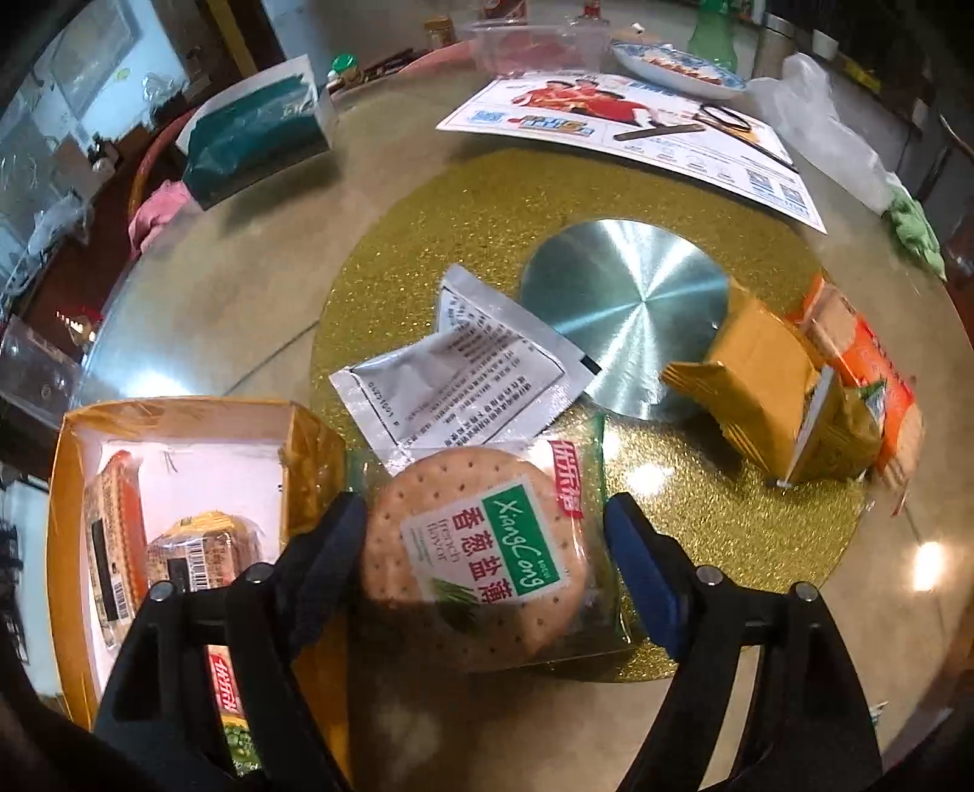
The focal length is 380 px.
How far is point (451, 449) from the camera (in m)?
0.115
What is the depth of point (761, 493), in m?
0.124
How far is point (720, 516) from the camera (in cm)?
12.5
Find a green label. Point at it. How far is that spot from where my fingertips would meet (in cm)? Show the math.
Where the fingertips would meet: at (482, 500), depth ≈ 13.1 cm
Green label: at (509, 510), depth ≈ 10.6 cm
Forward = object depth - fingertip depth = 10.6 - 13.1 = -2.5 cm
Right of the fingertips ≈ 0.8 cm
Down from the fingertips ≈ -0.4 cm
Distance = √(forward² + right² + down²) = √((-2.5)² + 0.8² + (-0.4)²) = 2.7 cm
